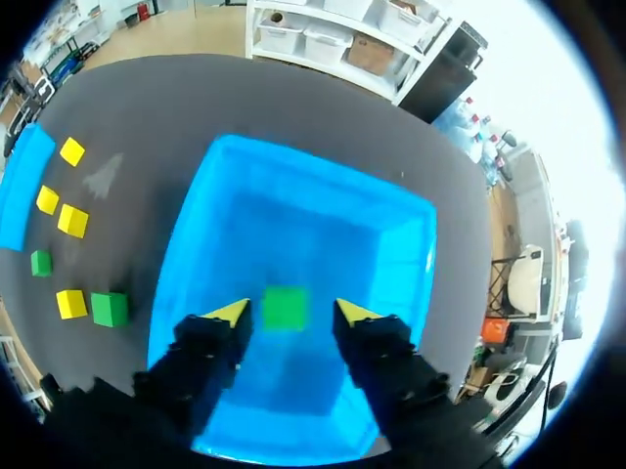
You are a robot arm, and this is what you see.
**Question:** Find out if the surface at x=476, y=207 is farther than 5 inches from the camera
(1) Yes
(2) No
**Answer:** 1

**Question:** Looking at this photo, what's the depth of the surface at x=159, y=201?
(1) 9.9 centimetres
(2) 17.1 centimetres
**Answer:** 2

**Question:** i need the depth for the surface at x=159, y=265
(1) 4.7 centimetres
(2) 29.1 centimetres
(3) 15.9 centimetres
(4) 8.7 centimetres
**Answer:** 3

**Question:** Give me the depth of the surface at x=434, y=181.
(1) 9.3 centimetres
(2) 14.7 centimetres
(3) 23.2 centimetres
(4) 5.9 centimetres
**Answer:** 3

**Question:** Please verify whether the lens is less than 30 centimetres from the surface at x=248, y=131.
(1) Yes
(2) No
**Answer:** 1

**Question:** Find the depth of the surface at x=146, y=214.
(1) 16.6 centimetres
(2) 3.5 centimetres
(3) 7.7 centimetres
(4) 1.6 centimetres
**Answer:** 1

